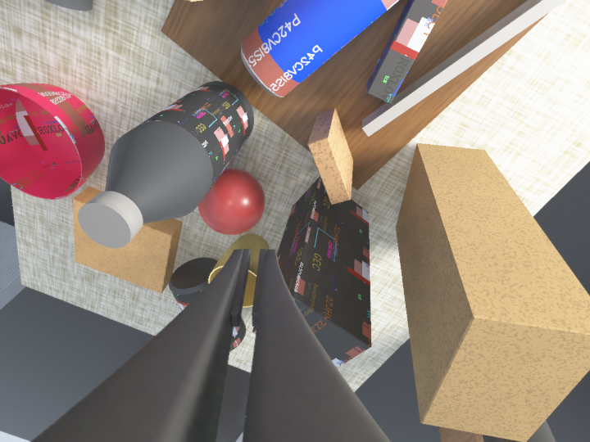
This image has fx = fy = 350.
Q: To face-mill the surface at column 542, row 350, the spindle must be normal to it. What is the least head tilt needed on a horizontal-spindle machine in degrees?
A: 90°
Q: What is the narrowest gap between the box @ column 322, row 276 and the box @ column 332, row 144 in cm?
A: 2.1 centimeters
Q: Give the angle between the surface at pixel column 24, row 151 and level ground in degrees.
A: 77°
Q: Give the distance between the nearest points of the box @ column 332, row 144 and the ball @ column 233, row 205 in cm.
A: 7.5 centimeters
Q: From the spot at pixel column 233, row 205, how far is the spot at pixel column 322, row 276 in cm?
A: 12.0 centimeters
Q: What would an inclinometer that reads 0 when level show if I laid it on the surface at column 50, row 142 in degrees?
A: 0°
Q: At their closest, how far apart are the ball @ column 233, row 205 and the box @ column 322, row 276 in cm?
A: 2.7 centimeters
